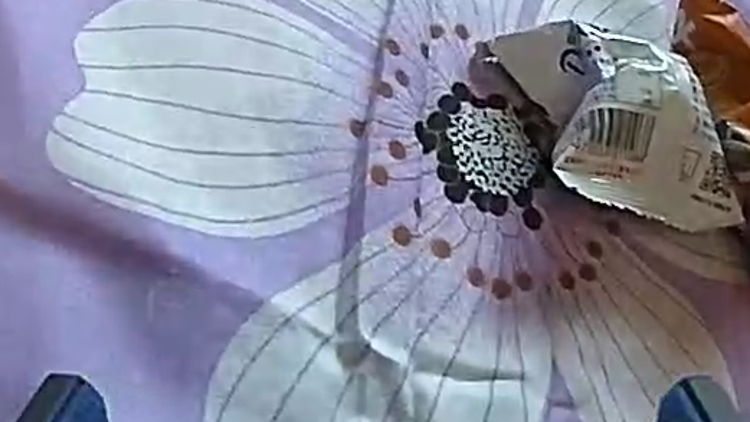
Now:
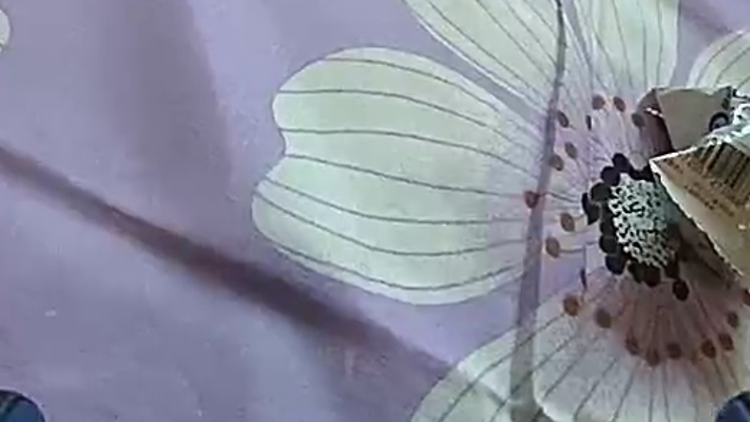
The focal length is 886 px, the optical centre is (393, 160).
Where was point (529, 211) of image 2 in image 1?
[354, 139]
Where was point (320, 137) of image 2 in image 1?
[124, 72]
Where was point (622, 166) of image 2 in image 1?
[463, 94]
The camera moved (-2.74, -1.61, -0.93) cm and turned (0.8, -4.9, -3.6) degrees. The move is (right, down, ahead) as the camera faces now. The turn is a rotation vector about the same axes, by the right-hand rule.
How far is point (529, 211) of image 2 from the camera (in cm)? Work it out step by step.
In image 1: (354, 139)
Lens distortion: small
Without the rotation = (354, 139) rotated by (-0.8, 4.9, 3.6) degrees = (431, 151)
Disparity in x = 431 − 529 = -98 px
Pixels from centre = 431 − 393 = 38 px
Depth = (focal length × move right − pixels from centre × move ahead) / disparity = (886 × (-2.74) − 38 × (-0.93)) / (-98) = (-2427.64 − (-35.34)) / (-98) = -2392.3 / (-98) = 24.4 cm
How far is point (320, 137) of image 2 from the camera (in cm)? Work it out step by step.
In image 1: (124, 72)
Lens distortion: too large to triangulate
Depth ≈ 21.9 cm
